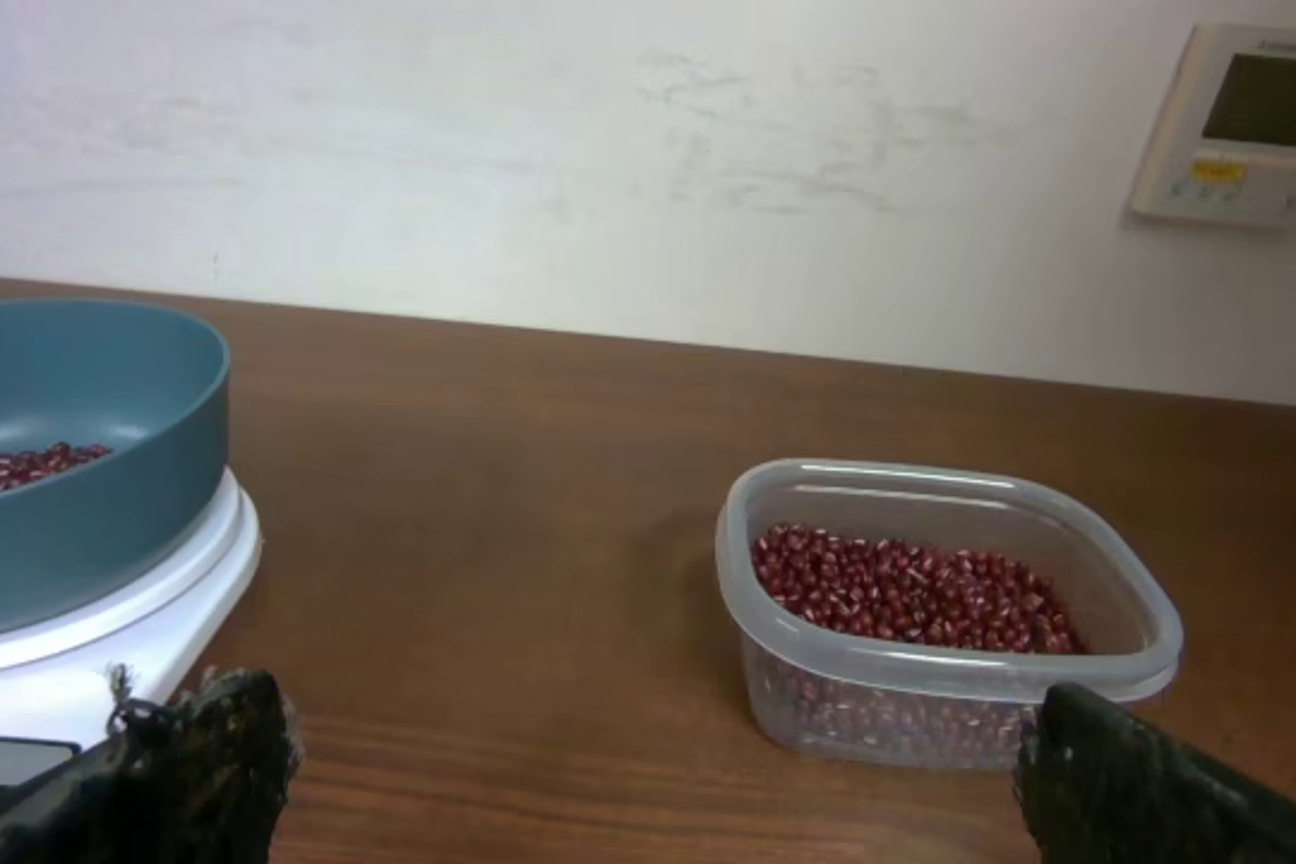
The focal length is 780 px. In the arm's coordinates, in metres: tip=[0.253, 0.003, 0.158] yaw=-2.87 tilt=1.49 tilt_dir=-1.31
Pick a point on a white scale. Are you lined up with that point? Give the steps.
White scale: at (8, 685)
Where the gripper would land if lowered vertically: below the picture
Error right in the picture: about -0.209 m
Error up in the picture: about 0.117 m
Picture right, in the arm's axes = (cos(yaw), sin(yaw)) = (cos(-2.87), sin(-2.87)) = (-0.963, -0.268)
Picture up, in the arm's axes = (-sin(yaw), cos(yaw)) = (0.268, -0.963)
Move = error right * picture right + error up * picture up = -0.209 * (-0.963, -0.268) + 0.117 * (0.268, -0.963) = (0.233, -0.057) m
Target = tip + move = (0.253, 0.003) + (0.233, -0.057) = (0.486, -0.054) m
Distance to move = sqrt(0.233^2 + (-0.057)^2) = 0.240 m
Lined up (within 0.02 m)? 0.240 >= 0.02, so no
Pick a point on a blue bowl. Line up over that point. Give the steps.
Blue bowl: at (34, 373)
Where the gripper would land if lowered vertically: below the picture
Error right in the picture: about -0.272 m
Error up in the picture: about 0.241 m
Picture right, in the arm's axes = (cos(yaw), sin(yaw)) = (cos(-2.87), sin(-2.87)) = (-0.963, -0.268)
Picture up, in the arm's axes = (-sin(yaw), cos(yaw)) = (0.268, -0.963)
Move = error right * picture right + error up * picture up = -0.272 * (-0.963, -0.268) + 0.241 * (0.268, -0.963) = (0.327, -0.159) m
Target = tip + move = (0.253, 0.003) + (0.327, -0.159) = (0.580, -0.156) m
Distance to move = sqrt(0.327^2 + (-0.159)^2) = 0.364 m
Lined up already (within 0.02 m)? 0.364 >= 0.02, so no
